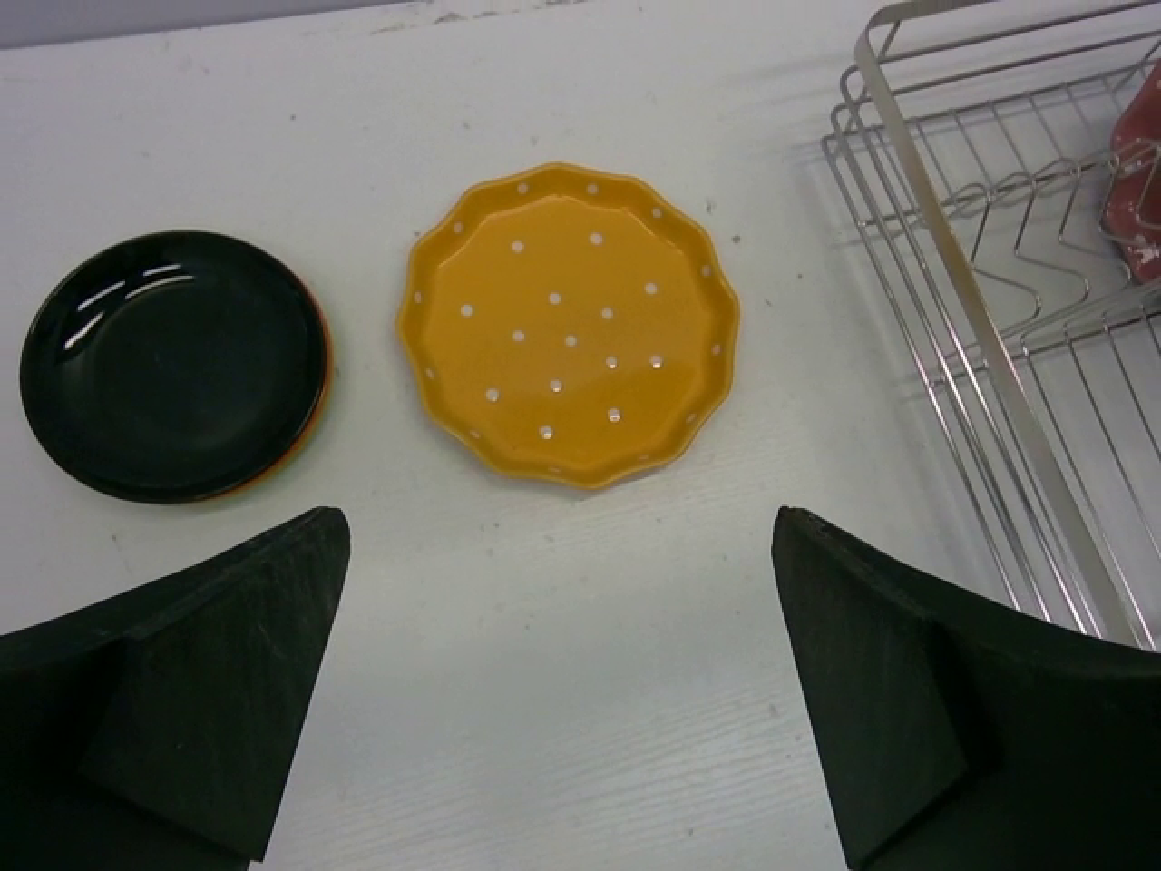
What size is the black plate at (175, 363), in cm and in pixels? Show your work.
Actual span ≈ 15.1 cm
Edge pixels: (22, 367), (327, 367)
Span in the image = 327 − 22 = 305 px
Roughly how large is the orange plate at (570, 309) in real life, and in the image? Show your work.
Actual span ≈ 18.8 cm
Edge pixels: (406, 293), (732, 358)
Span in the image = √((732 − 406)² + (358 − 293)²) = 332 px
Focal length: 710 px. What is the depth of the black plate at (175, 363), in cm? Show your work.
Distance from the camera = focal length × actual span ÷ span in the image = 710 × 15.1 ÷ 305 = 35.2 cm
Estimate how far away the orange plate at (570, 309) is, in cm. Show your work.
Distance from the camera = focal length × actual span ÷ span in the image = 710 × 18.8 ÷ 332 = 40.2 cm
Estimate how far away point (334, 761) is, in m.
0.362
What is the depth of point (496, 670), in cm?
38.0
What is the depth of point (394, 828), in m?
0.359
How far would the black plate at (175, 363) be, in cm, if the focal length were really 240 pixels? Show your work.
Distance from the camera = focal length × actual span ÷ span in the image = 240 × 15.1 ÷ 305 = 11.9 cm
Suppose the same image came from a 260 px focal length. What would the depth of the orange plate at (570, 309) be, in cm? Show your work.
Distance from the camera = focal length × actual span ÷ span in the image = 260 × 18.8 ÷ 332 = 14.7 cm
